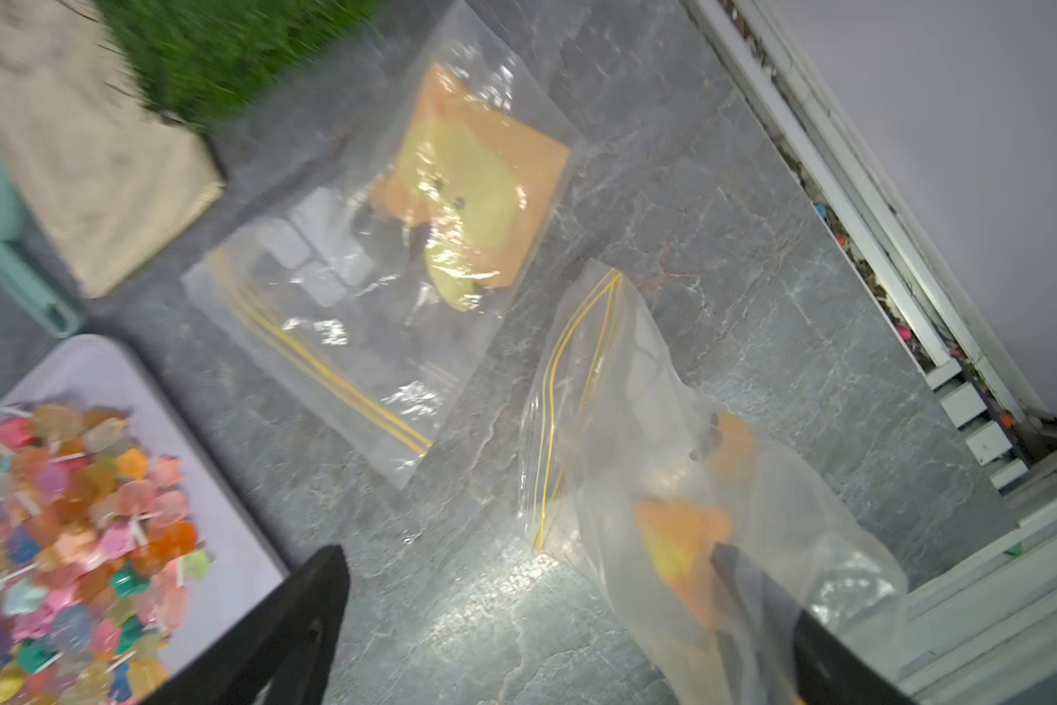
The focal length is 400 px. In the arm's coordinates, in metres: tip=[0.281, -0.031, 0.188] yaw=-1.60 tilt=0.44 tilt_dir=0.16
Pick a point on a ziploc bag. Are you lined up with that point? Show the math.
Ziploc bag: pixel (360, 287)
Going straight down, the gripper lands at: (547, 418)
Gap right in the image ≈ -0.129 m
Gap up in the image ≈ 0.083 m
Image right, in the arm's axes = (cos(yaw), sin(yaw)) = (cos(-1.60), sin(-1.60)) = (-0.029, -1.000)
Image up, in the arm's axes = (-sin(yaw), cos(yaw)) = (1.000, -0.029)
Move = gap right * image right + gap up * image up = -0.129 * (-0.029, -1.000) + 0.083 * (1.000, -0.029) = (0.087, 0.127) m
New position = tip + move = (0.281, -0.031) + (0.087, 0.127) = (0.368, 0.096) m
Length of the move = sqrt(0.087^2 + 0.127^2) = 0.154 m
Lined up (within 0.02 m)? 0.154 >= 0.02, so no
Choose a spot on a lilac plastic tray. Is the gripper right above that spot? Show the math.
Lilac plastic tray: pixel (92, 374)
Going straight down, the gripper lands at: (547, 418)
Gap right in the image ≈ -0.334 m
Gap up in the image ≈ 0.024 m
Image right, in the arm's axes = (cos(yaw), sin(yaw)) = (cos(-1.60), sin(-1.60)) = (-0.029, -1.000)
Image up, in the arm's axes = (-sin(yaw), cos(yaw)) = (1.000, -0.029)
Move = gap right * image right + gap up * image up = -0.334 * (-0.029, -1.000) + 0.024 * (1.000, -0.029) = (0.034, 0.333) m
New position = tip + move = (0.281, -0.031) + (0.034, 0.333) = (0.315, 0.302) m
Length of the move = sqrt(0.034^2 + 0.333^2) = 0.335 m
Lined up (within 0.02 m)? 0.335 >= 0.02, so no
